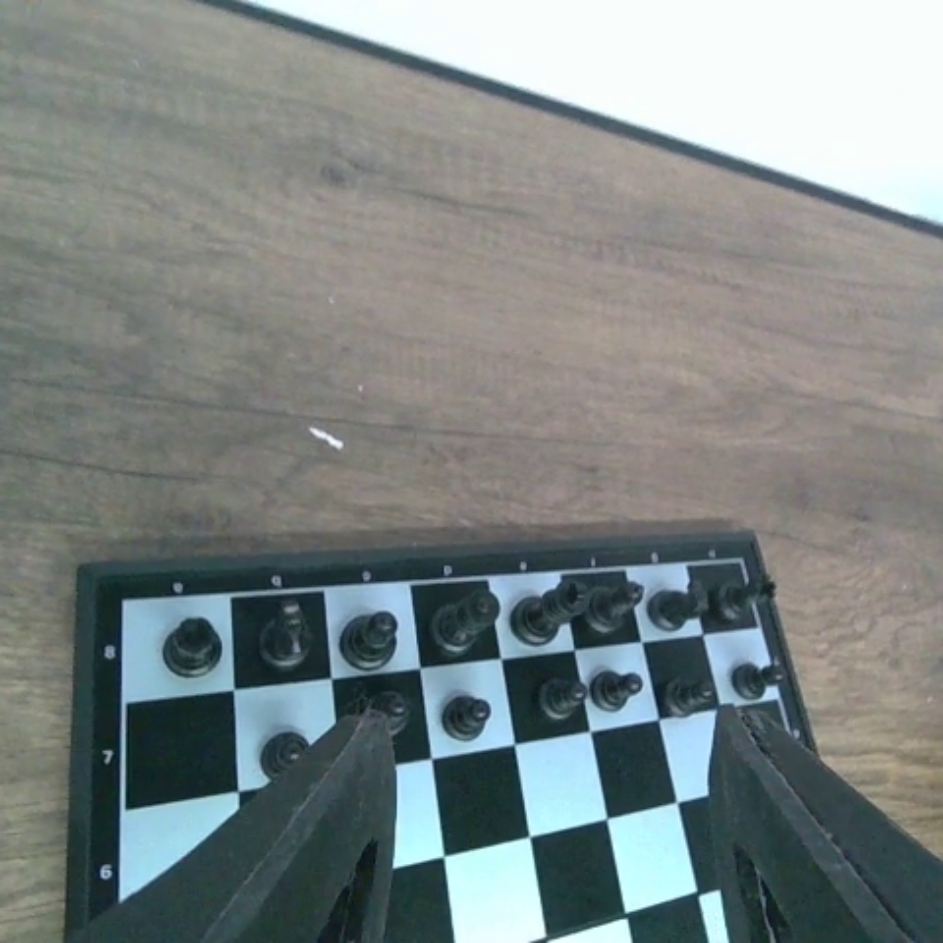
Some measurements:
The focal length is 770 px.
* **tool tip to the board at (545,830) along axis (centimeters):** 12
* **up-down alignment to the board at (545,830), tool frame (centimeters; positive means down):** 16
